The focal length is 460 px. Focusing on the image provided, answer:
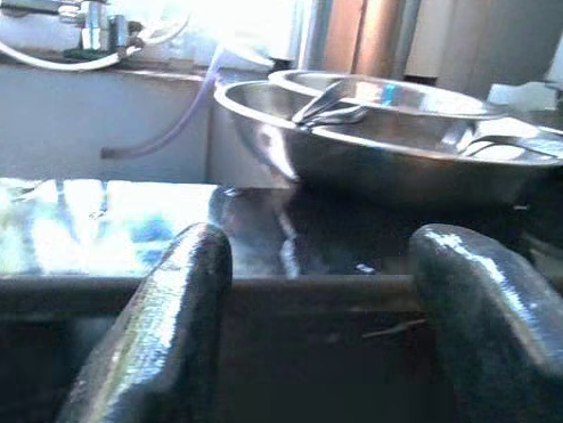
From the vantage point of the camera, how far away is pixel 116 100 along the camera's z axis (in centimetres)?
55.9

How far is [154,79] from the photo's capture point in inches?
22.32

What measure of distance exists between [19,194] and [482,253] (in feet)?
0.468

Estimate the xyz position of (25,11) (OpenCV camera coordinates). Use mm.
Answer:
(-292, -228, 519)

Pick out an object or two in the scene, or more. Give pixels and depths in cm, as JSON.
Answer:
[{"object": "stacked steel bowls", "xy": [384, 133], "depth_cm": 23.3}]

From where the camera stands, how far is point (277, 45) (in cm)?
52.6

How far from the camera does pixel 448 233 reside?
0.298 ft

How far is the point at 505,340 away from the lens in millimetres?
65

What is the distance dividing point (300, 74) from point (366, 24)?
0.175 m

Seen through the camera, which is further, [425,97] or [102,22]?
[102,22]

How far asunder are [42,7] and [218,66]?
212 mm

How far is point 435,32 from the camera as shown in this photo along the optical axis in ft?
1.715

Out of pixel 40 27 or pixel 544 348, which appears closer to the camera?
pixel 544 348

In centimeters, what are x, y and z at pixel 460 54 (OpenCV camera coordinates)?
(24.3, -21.2, 62.5)

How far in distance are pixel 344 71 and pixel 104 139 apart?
316mm

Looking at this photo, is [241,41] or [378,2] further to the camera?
[241,41]

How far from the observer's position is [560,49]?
23.30 inches

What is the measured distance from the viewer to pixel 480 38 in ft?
2.067
